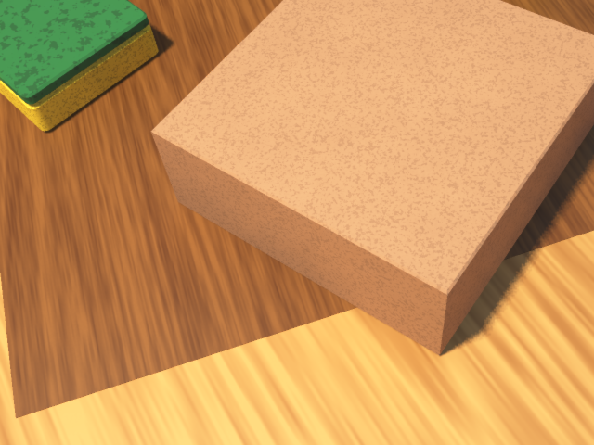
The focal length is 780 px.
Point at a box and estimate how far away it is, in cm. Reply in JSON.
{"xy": [385, 146], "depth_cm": 26.4}
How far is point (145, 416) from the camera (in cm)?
26.7
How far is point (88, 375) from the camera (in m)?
0.28
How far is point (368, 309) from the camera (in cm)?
27.7
